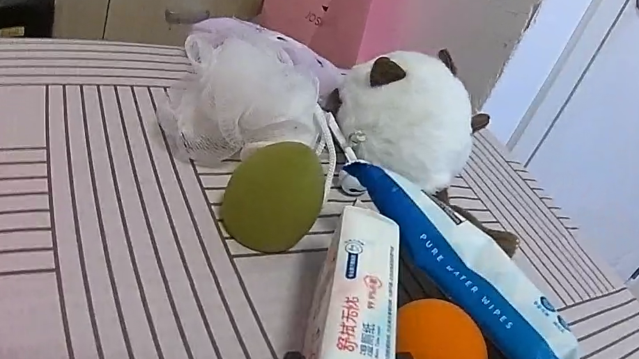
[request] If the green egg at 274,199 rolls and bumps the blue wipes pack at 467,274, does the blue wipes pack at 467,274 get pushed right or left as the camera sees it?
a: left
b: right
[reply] b
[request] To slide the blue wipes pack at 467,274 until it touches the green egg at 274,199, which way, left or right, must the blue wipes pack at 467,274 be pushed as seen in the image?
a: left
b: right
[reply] a
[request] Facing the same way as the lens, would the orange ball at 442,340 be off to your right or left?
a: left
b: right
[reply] b
